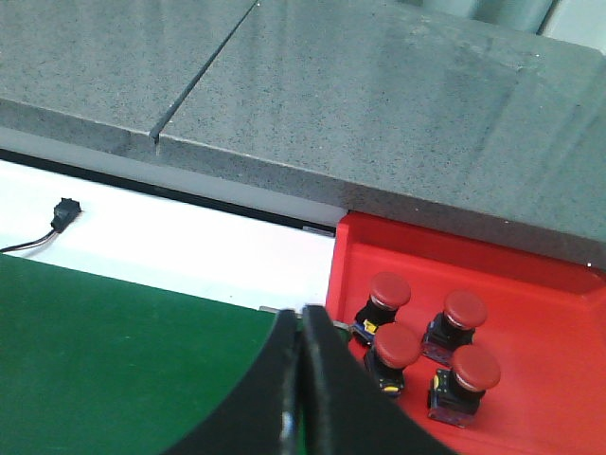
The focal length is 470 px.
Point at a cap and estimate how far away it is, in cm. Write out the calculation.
Location: (476, 369)
Opposite edges: (467, 345), (484, 389)
Size in the image = sqrt((484 - 467)^2 + (389 - 345)^2) = 47 px
True size ≈ 3.6 cm
Depth = focal length * true size / size in the image = 470 * 3.6 / 47 = 36.0 cm
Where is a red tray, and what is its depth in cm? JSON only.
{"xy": [543, 331], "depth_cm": 50.9}
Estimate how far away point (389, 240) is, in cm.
55.1
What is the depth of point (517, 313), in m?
0.522
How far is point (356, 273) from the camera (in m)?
0.525
